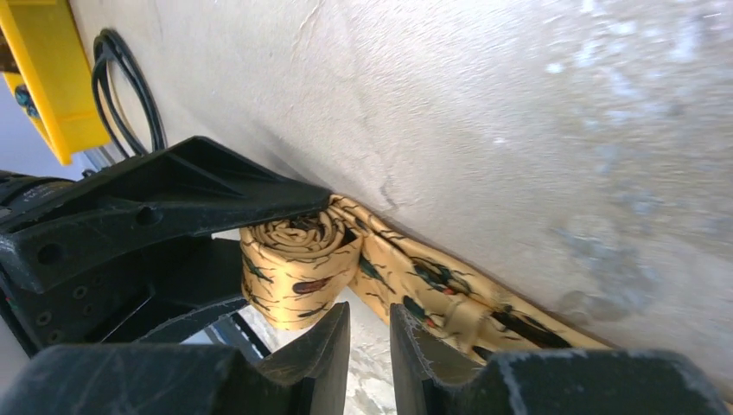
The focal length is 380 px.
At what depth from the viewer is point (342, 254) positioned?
0.17 m

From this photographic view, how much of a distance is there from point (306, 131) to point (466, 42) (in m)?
0.10

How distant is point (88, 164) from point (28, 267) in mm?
667

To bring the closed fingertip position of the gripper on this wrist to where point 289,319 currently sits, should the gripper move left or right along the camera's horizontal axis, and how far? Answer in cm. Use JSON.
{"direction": "left", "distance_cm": 3.7}

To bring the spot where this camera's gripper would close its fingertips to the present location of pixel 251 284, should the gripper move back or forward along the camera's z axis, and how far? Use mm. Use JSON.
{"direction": "forward", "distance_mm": 28}

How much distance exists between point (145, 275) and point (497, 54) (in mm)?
185

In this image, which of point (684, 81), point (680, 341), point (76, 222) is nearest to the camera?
point (684, 81)

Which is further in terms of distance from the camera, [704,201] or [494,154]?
[494,154]

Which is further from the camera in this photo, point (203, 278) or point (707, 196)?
point (203, 278)

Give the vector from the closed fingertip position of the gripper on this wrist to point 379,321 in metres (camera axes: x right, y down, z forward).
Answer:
(0.006, 0.025, 0.065)

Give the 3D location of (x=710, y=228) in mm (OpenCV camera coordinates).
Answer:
(83, 4, 91)

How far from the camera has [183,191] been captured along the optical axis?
0.590 feet

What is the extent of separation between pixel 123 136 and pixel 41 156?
41.9 centimetres

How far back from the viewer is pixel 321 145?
0.19m

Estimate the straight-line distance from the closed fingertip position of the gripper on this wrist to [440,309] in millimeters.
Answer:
30

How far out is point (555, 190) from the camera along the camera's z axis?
0.11 meters

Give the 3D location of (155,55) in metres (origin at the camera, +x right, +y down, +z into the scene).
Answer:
(-0.171, -0.123, 0.292)

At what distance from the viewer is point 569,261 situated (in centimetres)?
12.0

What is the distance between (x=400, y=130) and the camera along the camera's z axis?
14.8 cm

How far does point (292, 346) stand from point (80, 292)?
0.12 meters

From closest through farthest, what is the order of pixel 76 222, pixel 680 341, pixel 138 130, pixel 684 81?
pixel 684 81, pixel 680 341, pixel 76 222, pixel 138 130

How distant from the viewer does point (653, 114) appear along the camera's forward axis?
90mm

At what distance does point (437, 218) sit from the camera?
0.15m

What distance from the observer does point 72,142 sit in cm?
45.4

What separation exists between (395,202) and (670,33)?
0.348 ft

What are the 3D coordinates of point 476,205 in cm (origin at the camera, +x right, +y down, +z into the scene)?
(3.8, -0.3, 13.6)
